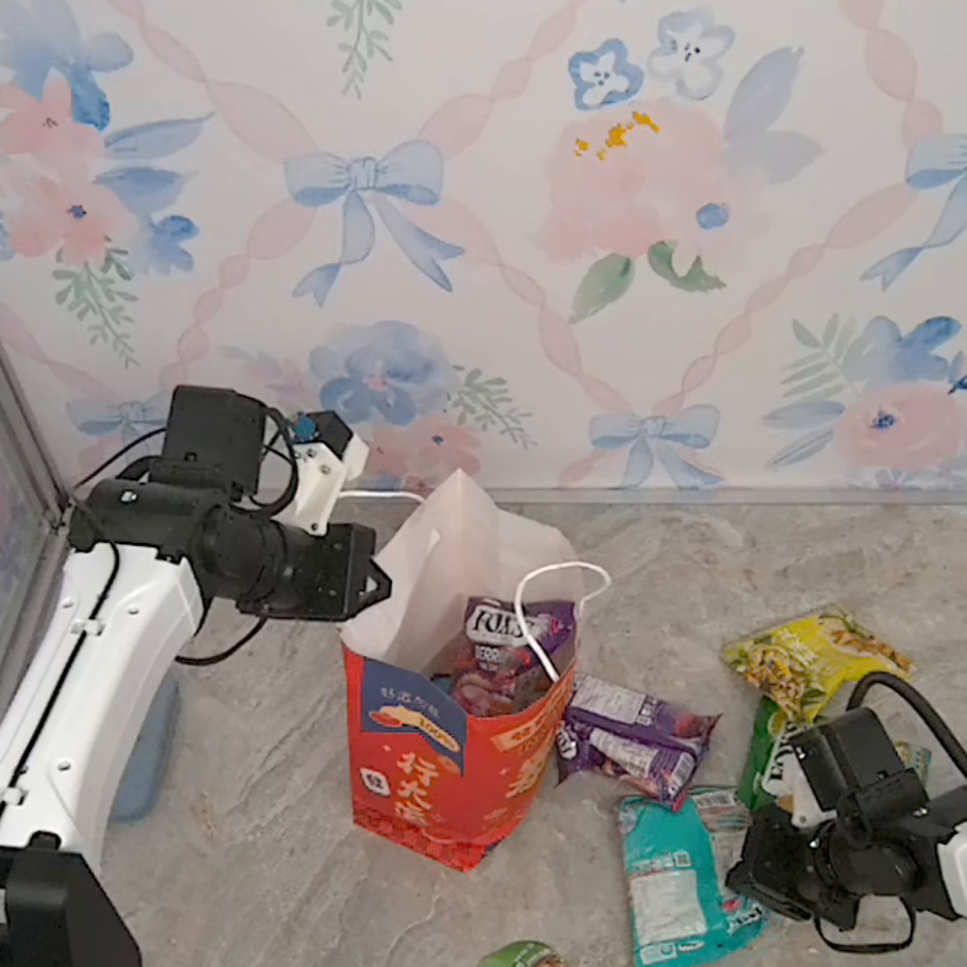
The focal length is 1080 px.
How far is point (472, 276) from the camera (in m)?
1.058
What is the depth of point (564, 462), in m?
1.242
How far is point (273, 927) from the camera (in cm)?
91.5
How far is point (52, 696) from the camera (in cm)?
51.1
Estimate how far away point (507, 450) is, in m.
1.225
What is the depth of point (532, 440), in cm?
122.1
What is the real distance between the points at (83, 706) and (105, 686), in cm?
1.5
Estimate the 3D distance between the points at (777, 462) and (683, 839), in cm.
50.9
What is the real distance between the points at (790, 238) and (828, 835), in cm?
57.0
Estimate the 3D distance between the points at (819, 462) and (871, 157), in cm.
36.2
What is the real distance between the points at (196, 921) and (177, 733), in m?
0.195
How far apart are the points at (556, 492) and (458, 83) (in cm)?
47.9
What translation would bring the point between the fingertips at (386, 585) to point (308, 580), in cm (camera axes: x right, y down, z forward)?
-4.1, -0.2, -10.8
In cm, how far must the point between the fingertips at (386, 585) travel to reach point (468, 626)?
12.5
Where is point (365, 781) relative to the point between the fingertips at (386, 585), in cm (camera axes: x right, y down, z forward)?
-2.3, 16.0, 4.9
